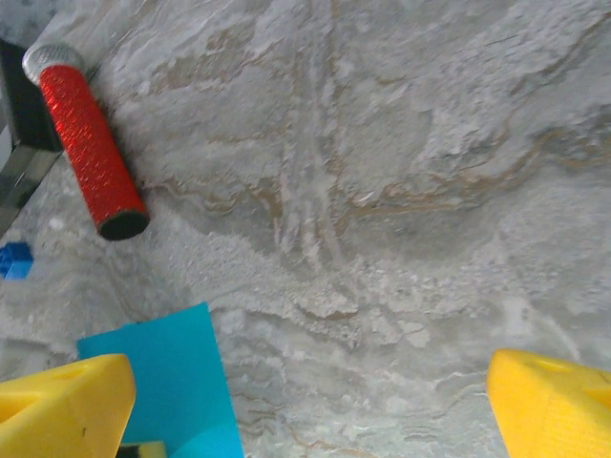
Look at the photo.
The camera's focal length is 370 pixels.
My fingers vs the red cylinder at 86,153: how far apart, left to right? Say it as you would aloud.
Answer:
Left: eighteen centimetres
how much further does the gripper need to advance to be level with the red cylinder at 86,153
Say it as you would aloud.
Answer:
Twenty-four centimetres
